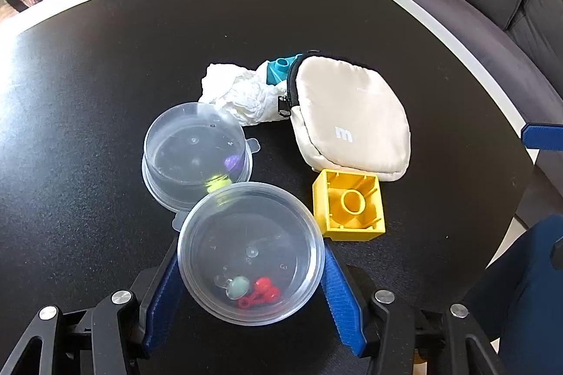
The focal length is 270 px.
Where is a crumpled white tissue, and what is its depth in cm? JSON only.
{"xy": [236, 92], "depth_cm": 13.4}
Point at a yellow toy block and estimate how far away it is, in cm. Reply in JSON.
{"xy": [349, 203], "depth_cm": 12.6}
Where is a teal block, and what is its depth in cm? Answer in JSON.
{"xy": [279, 67], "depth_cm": 15.8}
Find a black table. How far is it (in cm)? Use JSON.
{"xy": [34, 190], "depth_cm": 12.6}
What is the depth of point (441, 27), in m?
0.309
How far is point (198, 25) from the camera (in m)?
0.207
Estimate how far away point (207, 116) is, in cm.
12.9
